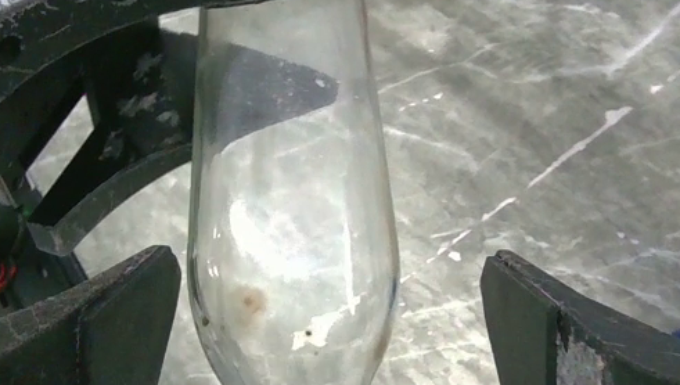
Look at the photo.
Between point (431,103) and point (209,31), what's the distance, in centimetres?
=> 32 centimeters
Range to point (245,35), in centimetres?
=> 18 centimeters
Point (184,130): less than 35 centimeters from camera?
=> yes
